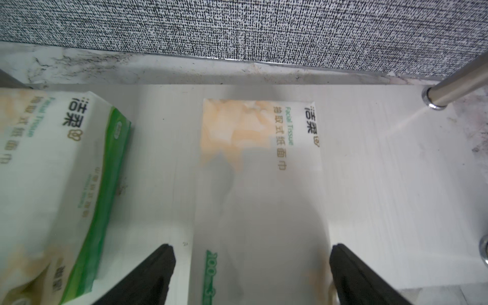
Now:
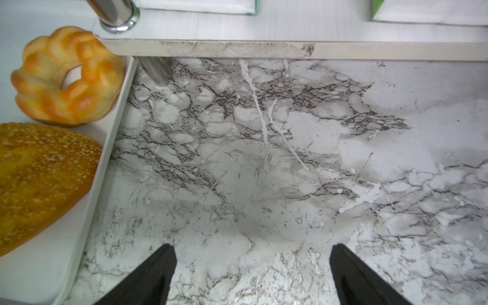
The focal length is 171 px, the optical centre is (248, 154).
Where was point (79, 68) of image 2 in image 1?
out of view
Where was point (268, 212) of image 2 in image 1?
out of view
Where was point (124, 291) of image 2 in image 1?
on the gripper
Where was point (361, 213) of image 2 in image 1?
out of view
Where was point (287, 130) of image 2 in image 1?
out of view
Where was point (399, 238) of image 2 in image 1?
out of view
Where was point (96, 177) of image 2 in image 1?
out of view
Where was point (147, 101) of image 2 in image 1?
out of view
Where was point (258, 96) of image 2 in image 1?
hidden
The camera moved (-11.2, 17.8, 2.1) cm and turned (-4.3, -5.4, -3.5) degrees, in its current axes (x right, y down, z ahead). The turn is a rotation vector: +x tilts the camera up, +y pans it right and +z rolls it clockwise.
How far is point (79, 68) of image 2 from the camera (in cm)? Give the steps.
Same point in image 1: out of view, so can't triangulate
Estimated depth ≈ 18.7 cm
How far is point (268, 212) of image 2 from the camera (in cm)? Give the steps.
Same point in image 1: out of view, so can't triangulate
Estimated depth ≈ 15.7 cm
